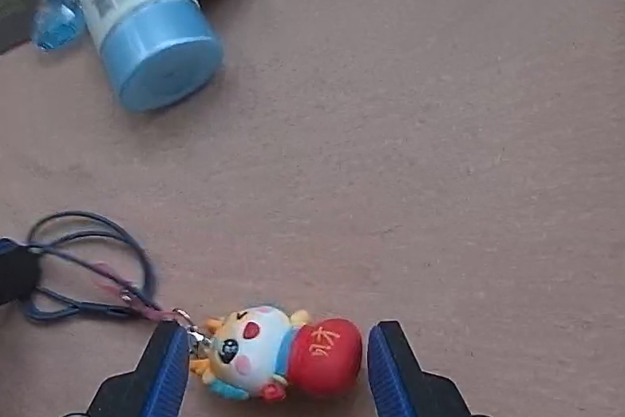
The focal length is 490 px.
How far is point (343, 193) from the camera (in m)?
0.15
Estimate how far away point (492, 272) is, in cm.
13.4
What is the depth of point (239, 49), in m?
0.19
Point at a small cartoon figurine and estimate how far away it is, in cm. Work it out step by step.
Pixel: (262, 350)
Endpoints: (273, 401), (279, 309)
Size in the image = sqrt((279 - 273)^2 + (401 - 309)^2) = 92 px
Real size: about 2.4 cm
Distance from the camera = focal length * real size / size in the image = 490 * 2.4 / 92 = 12.8 cm
